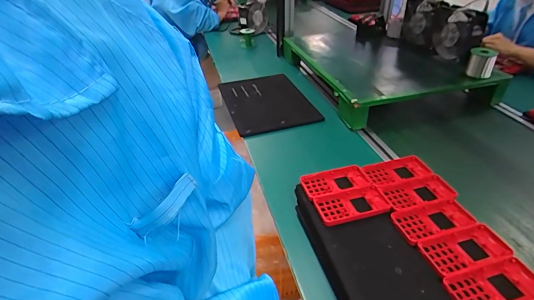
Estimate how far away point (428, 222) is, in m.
0.532
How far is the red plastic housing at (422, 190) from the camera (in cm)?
58.5
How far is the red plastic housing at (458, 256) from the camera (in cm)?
48.6
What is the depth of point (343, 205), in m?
0.570
